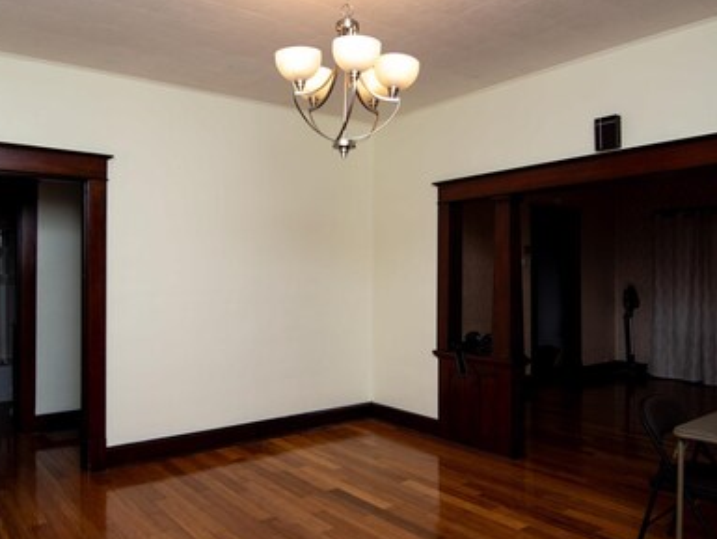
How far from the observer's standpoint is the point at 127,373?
440cm

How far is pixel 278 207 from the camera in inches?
212

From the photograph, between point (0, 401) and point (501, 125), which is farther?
point (0, 401)

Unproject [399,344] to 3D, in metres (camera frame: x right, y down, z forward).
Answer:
(0.39, 0.74, 5.78)

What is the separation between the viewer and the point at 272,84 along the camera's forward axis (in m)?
4.77

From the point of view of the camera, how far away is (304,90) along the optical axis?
2697mm

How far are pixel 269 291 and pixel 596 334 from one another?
556 centimetres

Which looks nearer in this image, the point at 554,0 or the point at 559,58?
the point at 554,0

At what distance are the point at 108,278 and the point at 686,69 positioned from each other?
13.7 feet

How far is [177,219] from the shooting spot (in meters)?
4.72

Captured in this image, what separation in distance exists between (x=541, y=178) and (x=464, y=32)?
4.35 ft

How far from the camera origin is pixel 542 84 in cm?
463

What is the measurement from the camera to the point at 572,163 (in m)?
4.44

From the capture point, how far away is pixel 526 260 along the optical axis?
7.99 metres

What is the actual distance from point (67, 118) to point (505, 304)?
12.1 ft

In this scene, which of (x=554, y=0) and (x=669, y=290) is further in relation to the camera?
(x=669, y=290)

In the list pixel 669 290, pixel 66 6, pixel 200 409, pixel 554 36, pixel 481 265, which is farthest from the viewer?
pixel 669 290

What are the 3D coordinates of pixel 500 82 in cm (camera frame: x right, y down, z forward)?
(112, -149, 488)

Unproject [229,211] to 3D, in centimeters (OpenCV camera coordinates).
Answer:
(-113, -50, 504)

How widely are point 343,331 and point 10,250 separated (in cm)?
380

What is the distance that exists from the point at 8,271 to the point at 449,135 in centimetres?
492

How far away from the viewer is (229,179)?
505cm

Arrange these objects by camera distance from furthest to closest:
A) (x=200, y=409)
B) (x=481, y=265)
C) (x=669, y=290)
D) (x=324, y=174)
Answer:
(x=669, y=290)
(x=481, y=265)
(x=324, y=174)
(x=200, y=409)
